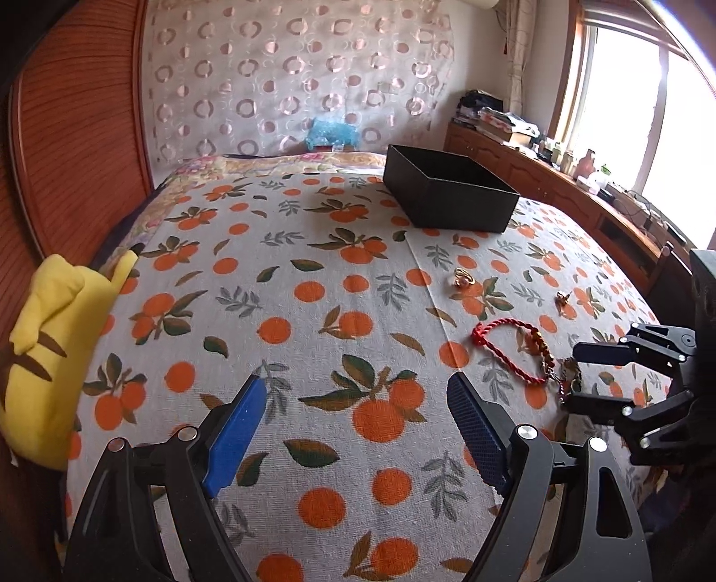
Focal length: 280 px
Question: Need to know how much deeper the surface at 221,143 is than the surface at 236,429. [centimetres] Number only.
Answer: 150.3

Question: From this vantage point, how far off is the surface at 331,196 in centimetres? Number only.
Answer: 30.4

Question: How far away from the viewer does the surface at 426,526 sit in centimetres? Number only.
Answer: 9.6

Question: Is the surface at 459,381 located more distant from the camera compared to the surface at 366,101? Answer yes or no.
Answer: No.

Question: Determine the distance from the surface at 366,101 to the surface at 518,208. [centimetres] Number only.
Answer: 186.5

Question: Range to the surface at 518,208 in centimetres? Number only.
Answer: 37.7

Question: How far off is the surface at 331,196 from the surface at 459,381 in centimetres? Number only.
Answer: 26.5

